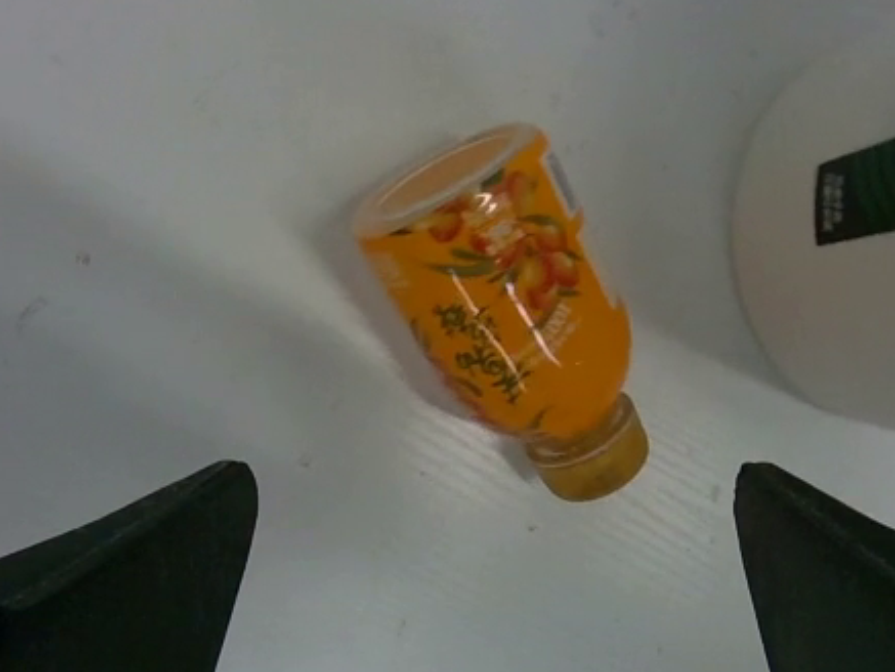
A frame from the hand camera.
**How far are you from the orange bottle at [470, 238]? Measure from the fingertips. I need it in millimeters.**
82

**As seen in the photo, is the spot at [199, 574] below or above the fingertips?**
below

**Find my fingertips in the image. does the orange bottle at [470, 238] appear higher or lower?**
higher

